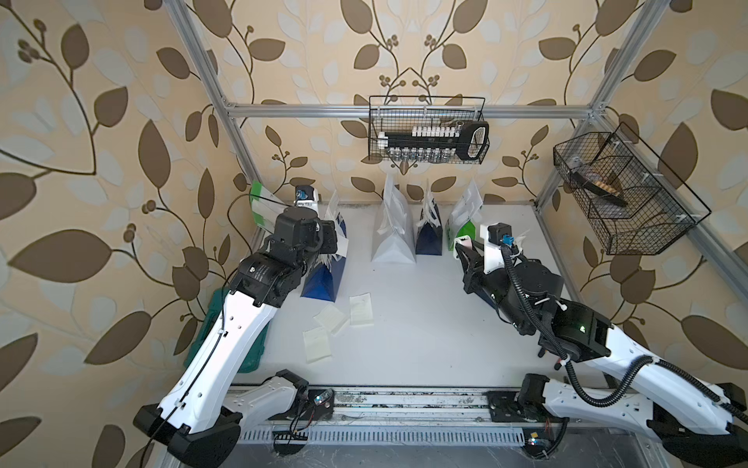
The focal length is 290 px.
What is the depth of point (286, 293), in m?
0.45
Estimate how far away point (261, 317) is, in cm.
42.4
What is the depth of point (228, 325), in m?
0.41
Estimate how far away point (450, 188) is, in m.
1.21
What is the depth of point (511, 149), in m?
1.07
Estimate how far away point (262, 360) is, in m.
0.84
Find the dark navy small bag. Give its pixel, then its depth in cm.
(433, 212), 97.9 cm
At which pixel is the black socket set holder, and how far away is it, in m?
(468, 140), 0.851 m
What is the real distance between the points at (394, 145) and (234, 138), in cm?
57.2
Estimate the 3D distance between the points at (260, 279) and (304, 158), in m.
0.76
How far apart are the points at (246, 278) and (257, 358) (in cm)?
48.8
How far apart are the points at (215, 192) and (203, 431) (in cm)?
73.5
